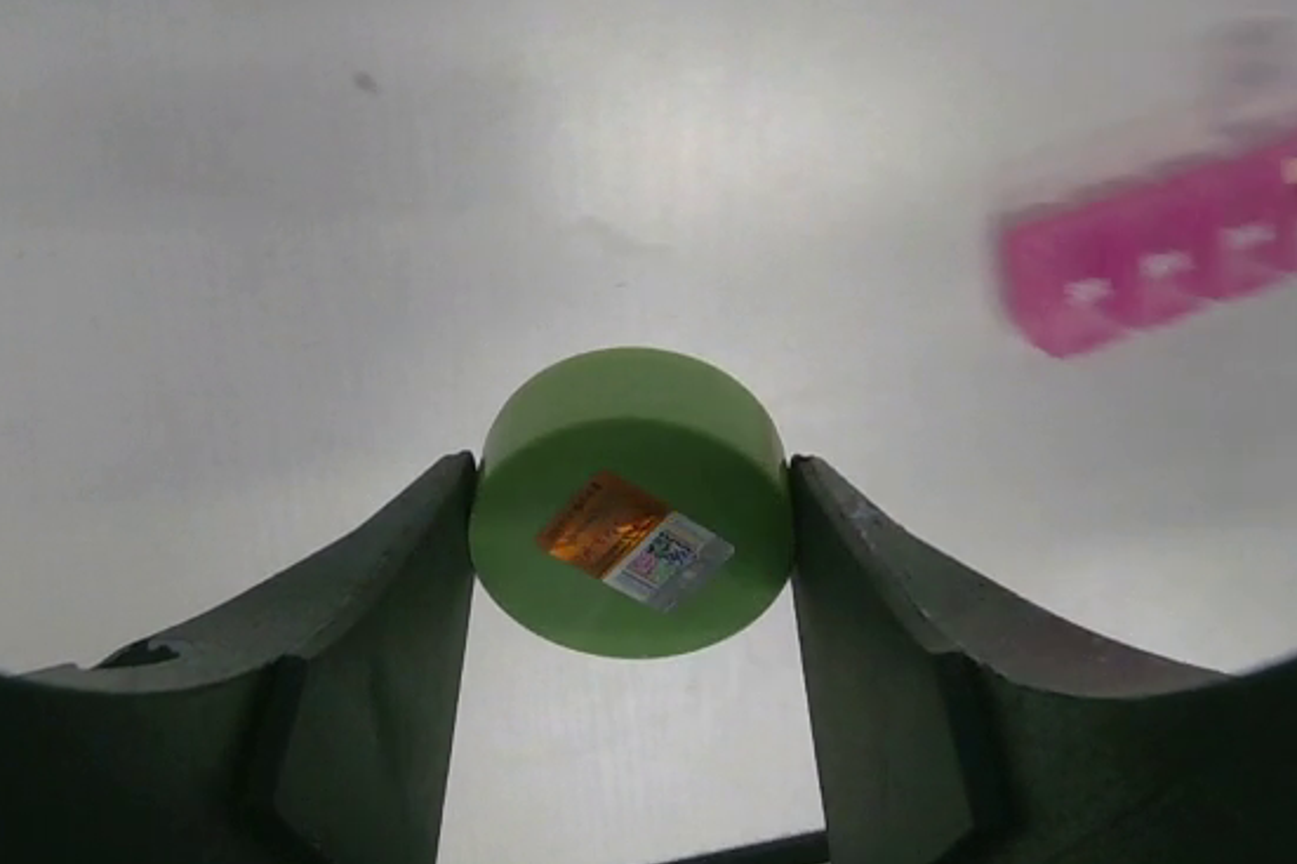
Q1. Before I pick it up, is the green bottle cap at 632,507 wider than 100 mm?
A1. no

Q2. How far does the camera sit from the green bottle cap at 632,507 in mm? Number only.
A2. 134

